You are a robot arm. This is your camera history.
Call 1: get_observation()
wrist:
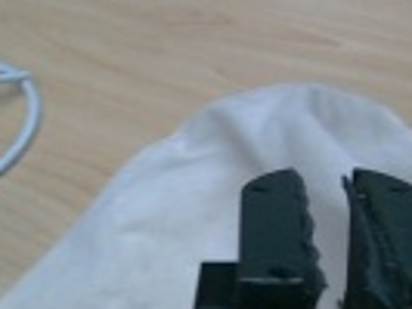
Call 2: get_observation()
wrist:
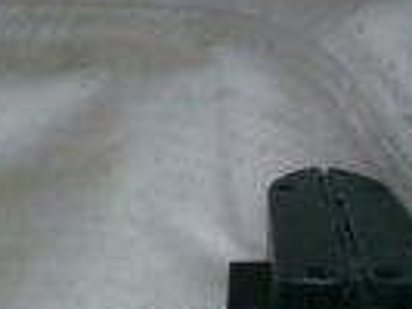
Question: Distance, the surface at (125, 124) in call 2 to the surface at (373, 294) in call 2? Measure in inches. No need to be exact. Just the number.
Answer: 4

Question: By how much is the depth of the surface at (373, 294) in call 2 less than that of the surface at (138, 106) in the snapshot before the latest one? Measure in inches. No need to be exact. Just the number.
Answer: 12

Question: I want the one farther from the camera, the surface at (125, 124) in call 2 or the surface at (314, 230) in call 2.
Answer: surface at (125, 124) in call 2

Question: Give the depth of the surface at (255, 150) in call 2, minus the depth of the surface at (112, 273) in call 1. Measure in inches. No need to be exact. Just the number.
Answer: -4

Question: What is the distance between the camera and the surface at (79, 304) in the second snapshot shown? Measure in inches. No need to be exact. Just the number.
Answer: 6

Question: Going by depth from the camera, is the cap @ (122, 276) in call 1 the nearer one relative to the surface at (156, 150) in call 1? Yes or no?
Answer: Yes.

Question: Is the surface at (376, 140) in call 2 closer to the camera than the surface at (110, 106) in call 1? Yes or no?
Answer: Yes.

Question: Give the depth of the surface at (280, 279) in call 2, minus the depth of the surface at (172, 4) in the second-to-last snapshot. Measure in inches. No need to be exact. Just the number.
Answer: -15

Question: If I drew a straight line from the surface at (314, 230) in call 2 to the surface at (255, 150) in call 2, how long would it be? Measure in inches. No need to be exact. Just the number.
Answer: 3

